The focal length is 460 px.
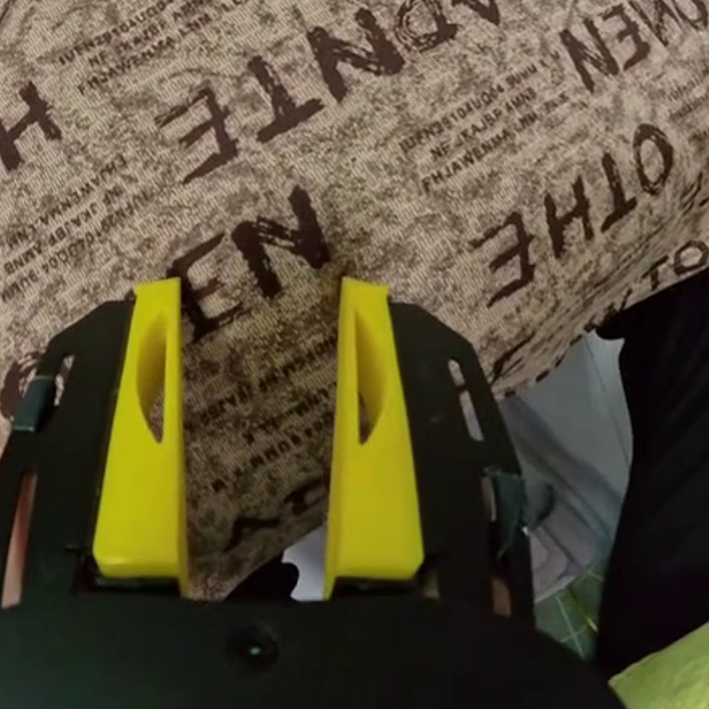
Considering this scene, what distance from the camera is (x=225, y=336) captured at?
0.252 m

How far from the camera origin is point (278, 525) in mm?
313

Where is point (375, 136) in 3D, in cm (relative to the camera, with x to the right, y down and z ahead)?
(1.6, -12.5, 24.8)

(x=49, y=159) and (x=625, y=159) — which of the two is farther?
(x=625, y=159)

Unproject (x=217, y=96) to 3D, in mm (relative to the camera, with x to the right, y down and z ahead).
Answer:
(-74, -148, 227)

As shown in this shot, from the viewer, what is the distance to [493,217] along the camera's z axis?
0.891 feet

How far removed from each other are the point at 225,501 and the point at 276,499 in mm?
35

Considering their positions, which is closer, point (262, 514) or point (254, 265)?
point (254, 265)

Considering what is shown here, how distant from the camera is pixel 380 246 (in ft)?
0.860

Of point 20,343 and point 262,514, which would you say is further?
point 262,514

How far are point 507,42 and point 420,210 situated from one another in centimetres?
13.5

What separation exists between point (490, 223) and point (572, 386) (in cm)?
112.4

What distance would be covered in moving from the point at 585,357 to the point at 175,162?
50.20 inches

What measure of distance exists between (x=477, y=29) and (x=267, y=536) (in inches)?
14.65

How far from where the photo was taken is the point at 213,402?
260 millimetres

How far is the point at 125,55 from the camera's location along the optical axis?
21.0 centimetres

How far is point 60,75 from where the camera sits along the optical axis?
199 mm

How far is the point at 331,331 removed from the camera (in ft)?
0.874

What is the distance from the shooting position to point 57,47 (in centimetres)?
19.4

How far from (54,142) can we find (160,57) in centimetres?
8.4

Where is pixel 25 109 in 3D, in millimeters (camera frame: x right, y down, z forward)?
(-195, -147, 201)
